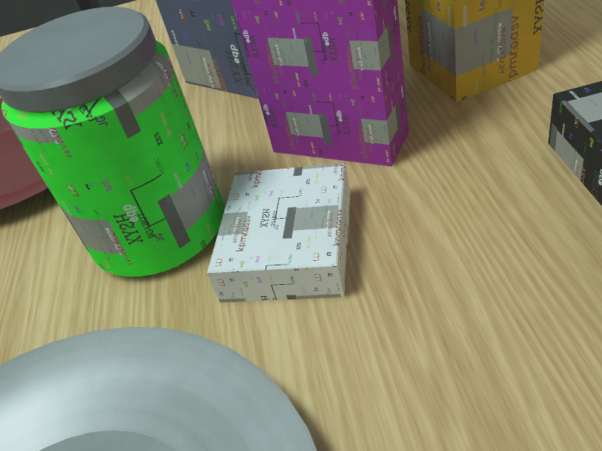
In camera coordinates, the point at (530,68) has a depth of 0.438 m.
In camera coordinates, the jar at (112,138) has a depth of 0.294 m.
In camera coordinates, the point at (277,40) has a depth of 0.362 m.
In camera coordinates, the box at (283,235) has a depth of 0.329 m.
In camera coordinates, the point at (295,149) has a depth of 0.419 m.
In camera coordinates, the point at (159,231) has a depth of 0.337 m.
